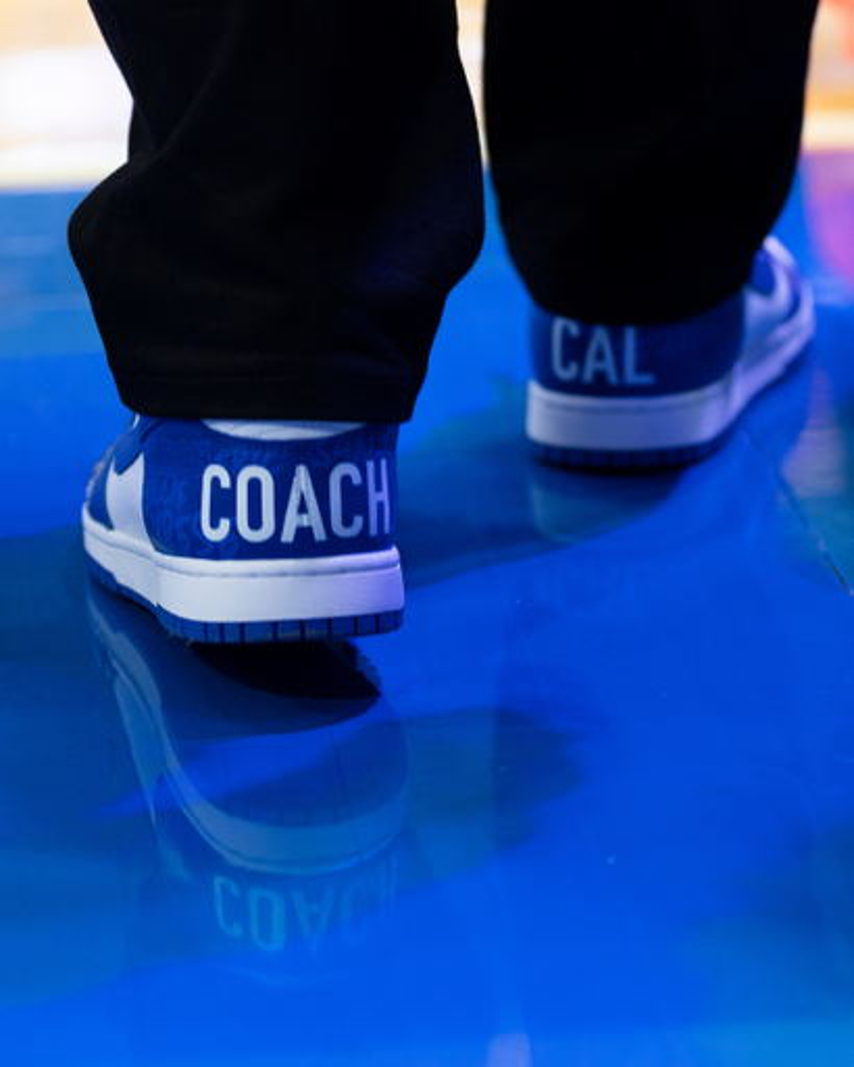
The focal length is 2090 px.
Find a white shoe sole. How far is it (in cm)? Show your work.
Pixel: (250, 588)
Edges: (96, 572), (400, 605)
Span in the image = √((400 − 96)² + (605 − 572)²) = 306 px
Physical span ≈ 12.4 cm
Distance = focal length × physical span / span in the image = 2090 × 12.4 / 306 = 84.7 cm
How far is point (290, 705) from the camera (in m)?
0.863
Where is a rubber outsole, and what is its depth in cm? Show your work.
Pixel: (257, 628)
Edges: (94, 578), (398, 628)
Span in the image = √((398 − 94)² + (628 − 578)²) = 308 px
Physical span ≈ 12.5 cm
Distance = focal length × physical span / span in the image = 2090 × 12.5 / 308 = 84.8 cm
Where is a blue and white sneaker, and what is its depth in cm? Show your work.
Pixel: (250, 528)
Edges: (84, 507), (392, 544)
Span in the image = √((392 − 84)² + (544 − 507)²) = 310 px
Physical span ≈ 12.6 cm
Distance = focal length × physical span / span in the image = 2090 × 12.6 / 310 = 84.9 cm
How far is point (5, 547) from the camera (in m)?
1.012
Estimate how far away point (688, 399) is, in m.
1.126
